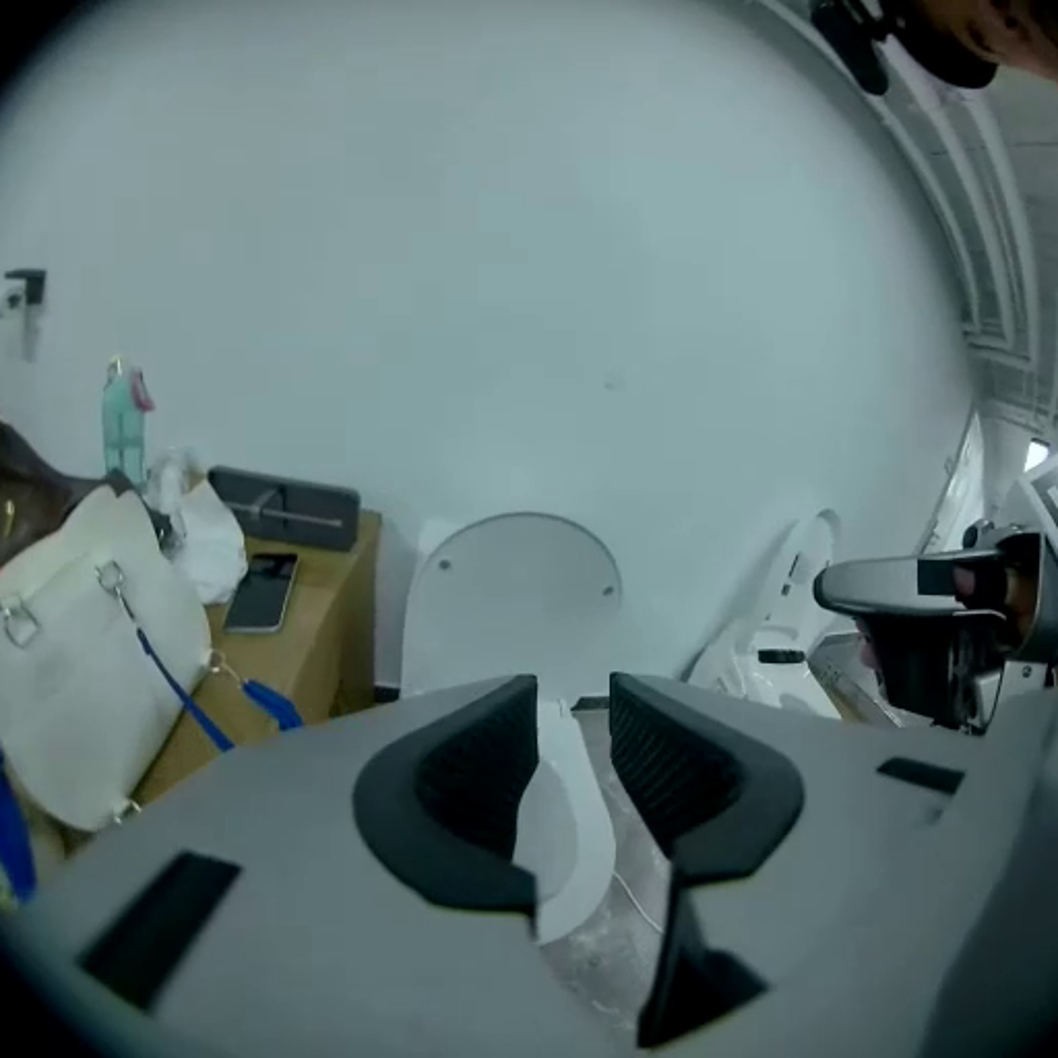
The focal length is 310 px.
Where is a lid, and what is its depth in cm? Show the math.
Pixel: (519, 594)
Edge pixels: (407, 600), (618, 609)
Apparent span = √((618 - 407)² + (609 - 600)²) = 211 px
Real span ≈ 35.9 cm
Depth = focal length × real span / apparent span = 310 × 35.9 / 211 = 52.7 cm
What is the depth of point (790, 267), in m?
0.61
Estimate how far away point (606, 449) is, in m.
0.69
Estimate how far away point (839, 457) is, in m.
0.95
